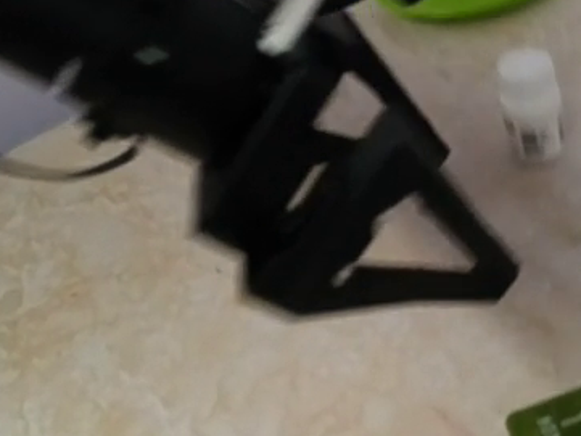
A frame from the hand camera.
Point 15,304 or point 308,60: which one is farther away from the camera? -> point 15,304
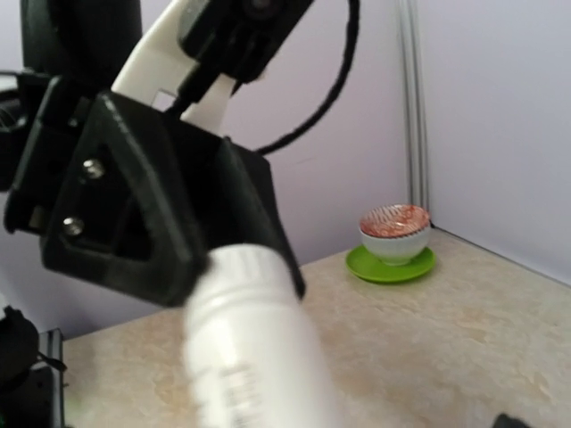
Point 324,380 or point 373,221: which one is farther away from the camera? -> point 373,221
